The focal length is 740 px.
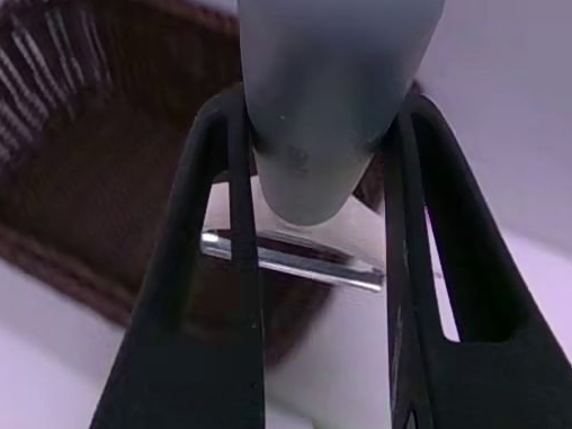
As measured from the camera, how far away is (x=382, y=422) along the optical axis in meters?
0.41

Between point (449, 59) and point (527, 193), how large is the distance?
0.10 m

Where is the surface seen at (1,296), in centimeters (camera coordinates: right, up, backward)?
(-19.1, -5.5, -48.8)

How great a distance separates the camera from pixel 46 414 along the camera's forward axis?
431 mm

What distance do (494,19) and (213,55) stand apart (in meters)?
0.20

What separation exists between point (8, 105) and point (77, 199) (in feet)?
0.29

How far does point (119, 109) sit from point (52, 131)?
0.183ft

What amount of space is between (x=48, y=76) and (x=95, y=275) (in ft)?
0.76

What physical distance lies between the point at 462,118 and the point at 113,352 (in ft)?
0.82

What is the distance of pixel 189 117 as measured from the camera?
54.3 cm

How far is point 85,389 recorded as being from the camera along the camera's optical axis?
1.446 feet

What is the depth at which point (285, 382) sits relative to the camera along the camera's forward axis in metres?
0.43

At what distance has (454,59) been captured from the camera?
38.4 centimetres

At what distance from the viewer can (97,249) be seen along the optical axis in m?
0.50

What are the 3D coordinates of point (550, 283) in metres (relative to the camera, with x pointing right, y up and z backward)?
(0.157, -0.040, -0.454)

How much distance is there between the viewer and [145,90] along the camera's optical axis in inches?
21.92

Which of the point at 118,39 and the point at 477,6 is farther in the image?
the point at 118,39

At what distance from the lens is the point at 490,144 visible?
1.360 feet

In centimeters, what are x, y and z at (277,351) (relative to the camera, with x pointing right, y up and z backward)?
(-0.5, -7.3, -40.1)
